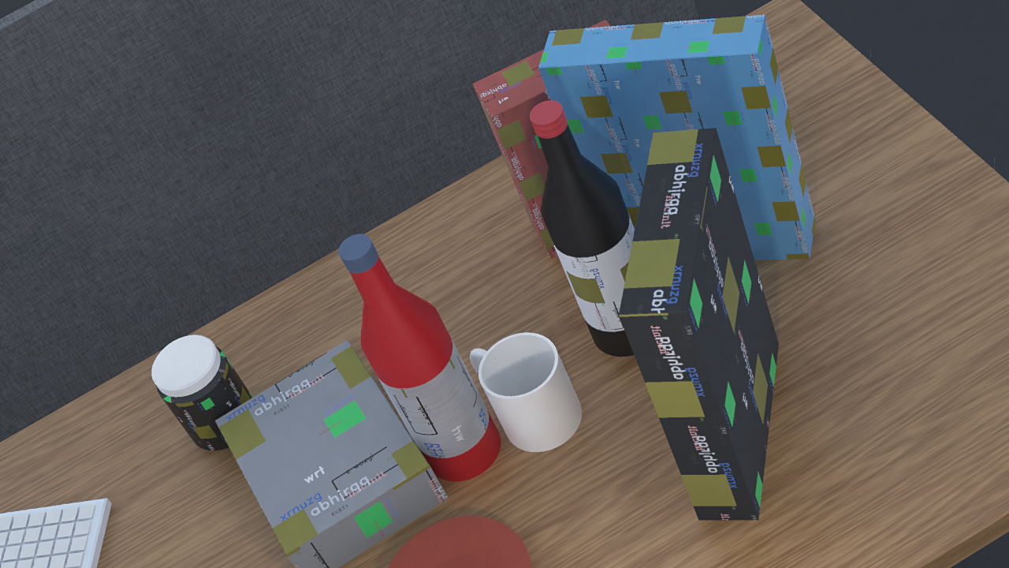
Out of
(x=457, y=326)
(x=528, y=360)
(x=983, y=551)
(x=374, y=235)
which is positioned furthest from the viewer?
(x=983, y=551)

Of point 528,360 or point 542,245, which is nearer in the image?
point 528,360

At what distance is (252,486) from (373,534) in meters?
0.128

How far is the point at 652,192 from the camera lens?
1.412m

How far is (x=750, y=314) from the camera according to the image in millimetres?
1536

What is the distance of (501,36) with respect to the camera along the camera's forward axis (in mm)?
2282

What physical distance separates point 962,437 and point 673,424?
27.7cm

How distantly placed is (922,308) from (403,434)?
506 millimetres

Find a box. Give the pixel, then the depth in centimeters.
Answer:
(687, 92), 156.6 centimeters

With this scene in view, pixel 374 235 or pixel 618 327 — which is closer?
pixel 618 327

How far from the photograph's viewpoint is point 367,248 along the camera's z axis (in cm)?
146.1

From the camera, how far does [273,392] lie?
67.91 inches

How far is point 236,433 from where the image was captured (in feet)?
5.589

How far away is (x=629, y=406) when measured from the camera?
5.427 ft

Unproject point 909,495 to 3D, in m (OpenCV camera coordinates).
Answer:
(0.353, 0.184, 1.499)

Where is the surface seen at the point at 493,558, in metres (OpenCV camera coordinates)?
(-0.010, 0.252, 1.579)

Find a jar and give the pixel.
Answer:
(199, 387)

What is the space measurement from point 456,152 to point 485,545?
2.916 ft

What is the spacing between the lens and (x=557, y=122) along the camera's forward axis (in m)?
1.500
